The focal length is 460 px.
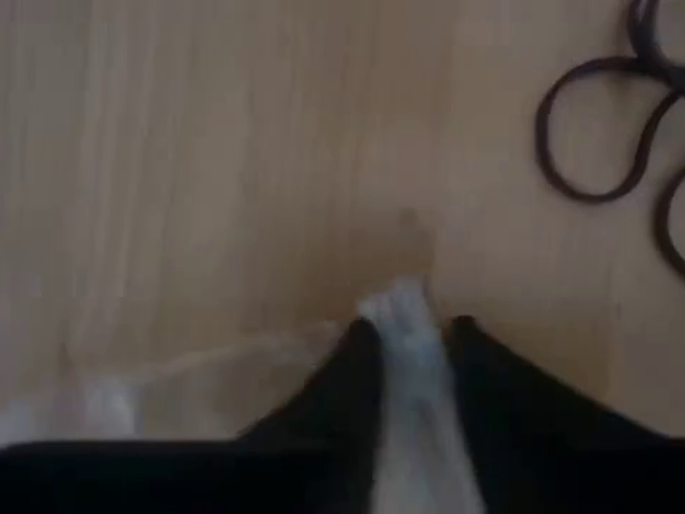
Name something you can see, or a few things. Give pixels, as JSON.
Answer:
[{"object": "clear plastic bag", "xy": [401, 343]}]

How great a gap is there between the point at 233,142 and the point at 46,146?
3.6 cm

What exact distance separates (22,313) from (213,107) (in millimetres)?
55

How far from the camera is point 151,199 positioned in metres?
0.091

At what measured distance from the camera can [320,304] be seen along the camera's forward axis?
89mm

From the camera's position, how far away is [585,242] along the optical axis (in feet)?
0.277

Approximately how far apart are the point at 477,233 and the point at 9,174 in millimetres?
90

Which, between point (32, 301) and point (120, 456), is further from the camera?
point (32, 301)

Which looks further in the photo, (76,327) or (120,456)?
(76,327)

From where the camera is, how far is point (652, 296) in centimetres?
8.4

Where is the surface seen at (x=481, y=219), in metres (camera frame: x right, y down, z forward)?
(0.026, -0.007, 0.086)

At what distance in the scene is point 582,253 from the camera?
8.5 centimetres

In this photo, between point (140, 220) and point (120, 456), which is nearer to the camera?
point (120, 456)

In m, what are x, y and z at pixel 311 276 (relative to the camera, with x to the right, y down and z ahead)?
(-0.006, 0.004, 0.089)

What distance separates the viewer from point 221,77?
8.8 centimetres

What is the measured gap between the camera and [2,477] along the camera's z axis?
0.123 ft

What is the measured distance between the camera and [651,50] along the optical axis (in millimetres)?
81

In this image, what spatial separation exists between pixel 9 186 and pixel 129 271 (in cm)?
2.8
